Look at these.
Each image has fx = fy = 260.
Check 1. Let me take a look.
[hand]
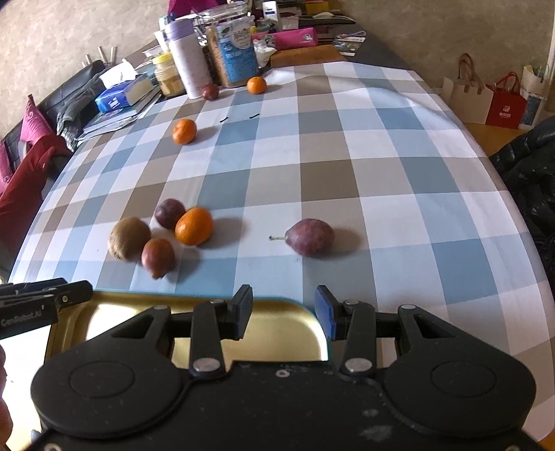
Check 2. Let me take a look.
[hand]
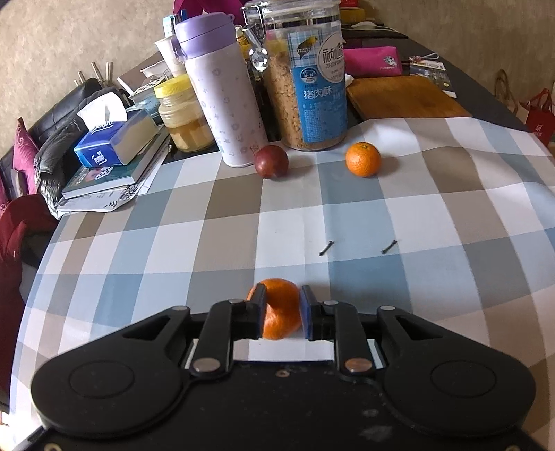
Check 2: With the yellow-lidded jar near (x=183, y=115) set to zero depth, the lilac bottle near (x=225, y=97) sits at -67 mm.
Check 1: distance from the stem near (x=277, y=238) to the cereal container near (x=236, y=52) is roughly 404 mm
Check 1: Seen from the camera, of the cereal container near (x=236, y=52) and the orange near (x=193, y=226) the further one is the cereal container.
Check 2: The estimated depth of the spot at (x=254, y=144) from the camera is 296 mm.
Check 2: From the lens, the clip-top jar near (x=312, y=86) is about 234 mm away.
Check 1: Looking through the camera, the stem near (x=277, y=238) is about 255 mm away.
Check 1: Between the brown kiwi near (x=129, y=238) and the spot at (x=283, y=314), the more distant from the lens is the brown kiwi near (x=129, y=238).
